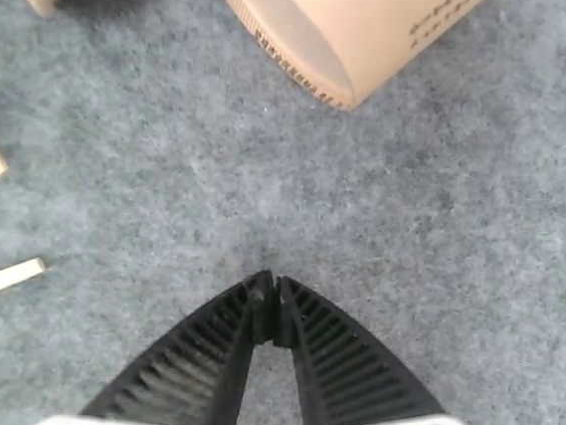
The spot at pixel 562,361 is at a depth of 14.4 centimeters.
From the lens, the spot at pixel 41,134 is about 13.1 centimeters away.
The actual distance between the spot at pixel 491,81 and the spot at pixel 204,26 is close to 9.6 centimeters.
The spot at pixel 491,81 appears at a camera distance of 14.9 centimeters.
